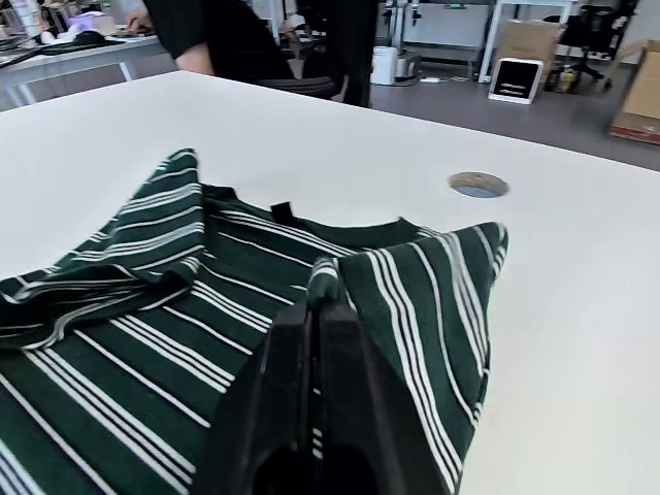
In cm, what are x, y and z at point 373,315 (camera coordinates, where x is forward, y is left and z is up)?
(12.2, -1.8, -1.8)

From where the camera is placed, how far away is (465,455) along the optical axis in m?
0.116

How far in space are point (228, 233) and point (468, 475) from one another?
0.617 feet

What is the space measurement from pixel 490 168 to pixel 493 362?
228mm

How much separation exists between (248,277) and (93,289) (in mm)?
80

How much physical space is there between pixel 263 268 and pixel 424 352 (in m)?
0.109

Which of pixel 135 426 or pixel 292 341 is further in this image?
pixel 135 426

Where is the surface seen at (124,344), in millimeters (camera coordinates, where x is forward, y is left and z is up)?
(149, 97, -36)

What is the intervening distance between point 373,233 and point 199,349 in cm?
13.3

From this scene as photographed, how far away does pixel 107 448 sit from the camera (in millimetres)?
115

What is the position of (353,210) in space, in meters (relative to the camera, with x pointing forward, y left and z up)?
(0.259, -0.021, 0.048)

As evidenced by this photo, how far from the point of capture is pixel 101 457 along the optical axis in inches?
4.43

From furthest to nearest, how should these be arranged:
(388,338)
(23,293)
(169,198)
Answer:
(169,198) > (23,293) > (388,338)

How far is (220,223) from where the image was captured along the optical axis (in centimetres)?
22.7

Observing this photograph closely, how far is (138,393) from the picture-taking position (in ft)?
0.429

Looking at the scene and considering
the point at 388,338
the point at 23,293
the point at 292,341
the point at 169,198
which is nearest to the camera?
the point at 292,341

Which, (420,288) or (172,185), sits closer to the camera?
(420,288)

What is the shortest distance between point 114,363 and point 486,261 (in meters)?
0.179

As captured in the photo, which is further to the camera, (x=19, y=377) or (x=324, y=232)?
(x=324, y=232)

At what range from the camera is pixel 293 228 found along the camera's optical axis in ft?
0.724

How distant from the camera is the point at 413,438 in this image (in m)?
0.055

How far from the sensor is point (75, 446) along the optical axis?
0.115m

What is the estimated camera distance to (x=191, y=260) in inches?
7.37
